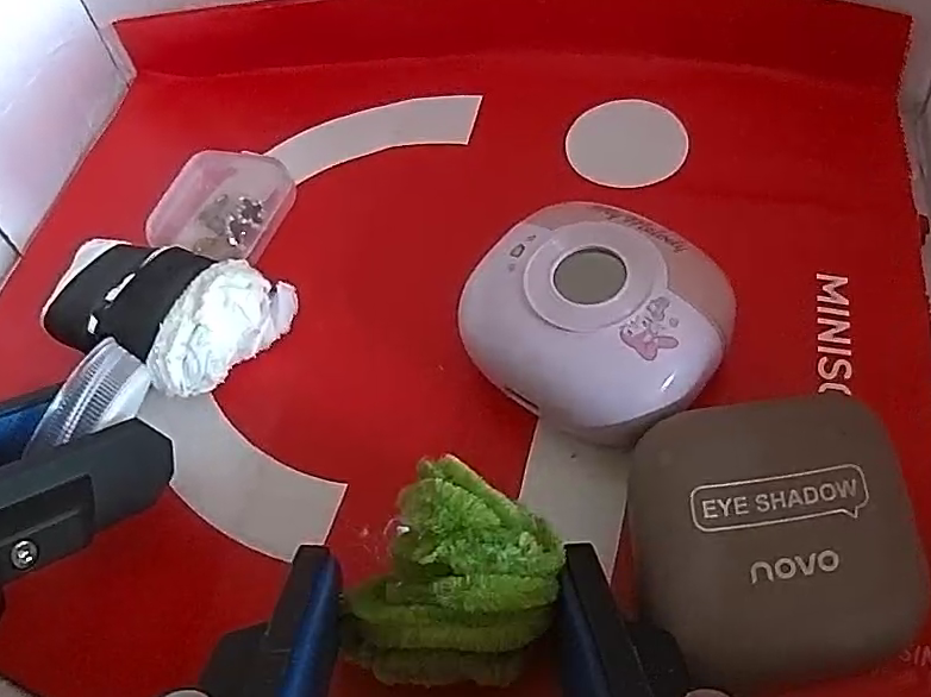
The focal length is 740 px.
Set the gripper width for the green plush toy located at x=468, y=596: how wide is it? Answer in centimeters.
About 2.6 cm.
